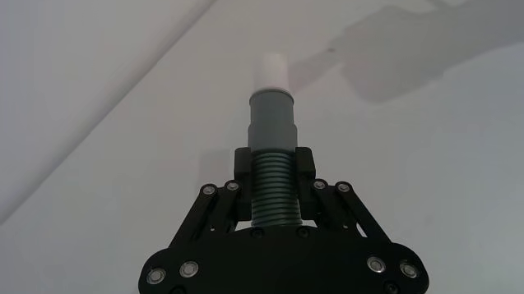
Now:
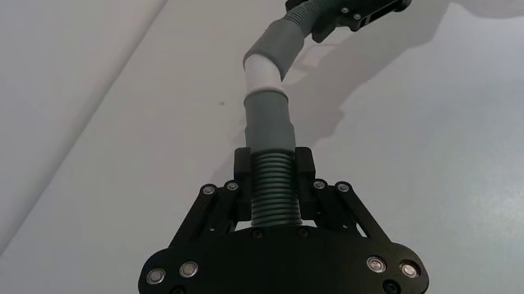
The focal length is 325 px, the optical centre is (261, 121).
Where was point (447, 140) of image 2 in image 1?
out of view
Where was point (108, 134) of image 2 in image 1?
[209, 53]
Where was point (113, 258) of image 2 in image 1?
[194, 180]
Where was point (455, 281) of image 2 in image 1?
out of view
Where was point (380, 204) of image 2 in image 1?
[517, 216]
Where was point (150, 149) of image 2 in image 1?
[251, 79]
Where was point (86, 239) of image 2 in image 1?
[171, 152]
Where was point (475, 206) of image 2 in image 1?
out of view
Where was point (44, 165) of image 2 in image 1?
[143, 69]
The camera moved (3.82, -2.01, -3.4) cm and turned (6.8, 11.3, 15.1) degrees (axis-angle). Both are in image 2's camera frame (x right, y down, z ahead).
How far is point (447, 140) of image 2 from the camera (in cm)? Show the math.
Match in image 1: out of view, so can't triangulate
Depth ≈ 29.3 cm
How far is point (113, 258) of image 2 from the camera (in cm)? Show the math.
Match in image 1: (194, 180)
Lens distortion: small
With the camera's turn undone = (194, 180) rotated by (-6.8, -11.3, -15.1) degrees = (146, 251)
Shift in x = 146 - 113 = 33 px
Pixels from centre = 146 - 261 = -115 px
Depth = (focal length · move right - pixels from centre · move ahead) / shift = (325 · 3.82 - (-115) · (-3.4)) / 33 = (1241.5 - 391) / 33 = 850.5 / 33 = 25.8 cm
